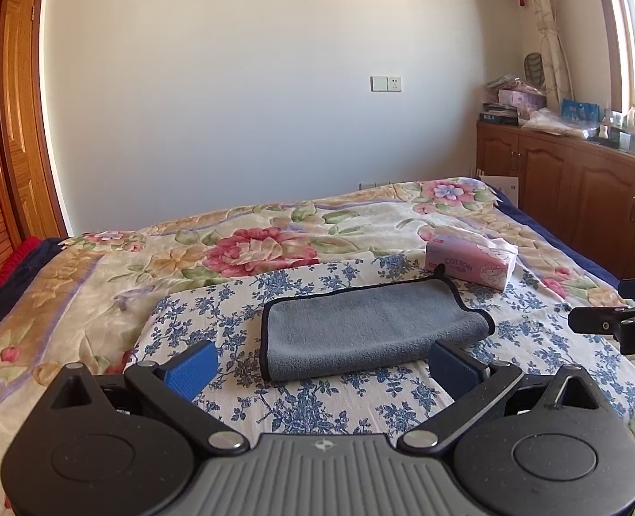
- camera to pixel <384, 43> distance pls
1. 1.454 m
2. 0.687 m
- 1
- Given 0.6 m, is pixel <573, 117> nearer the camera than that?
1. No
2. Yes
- 1
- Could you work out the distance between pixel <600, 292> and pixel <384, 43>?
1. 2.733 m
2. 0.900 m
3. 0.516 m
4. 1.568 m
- 4
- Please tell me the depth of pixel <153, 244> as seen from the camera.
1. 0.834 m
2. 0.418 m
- 1
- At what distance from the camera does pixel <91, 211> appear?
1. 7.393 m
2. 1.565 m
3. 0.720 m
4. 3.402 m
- 2
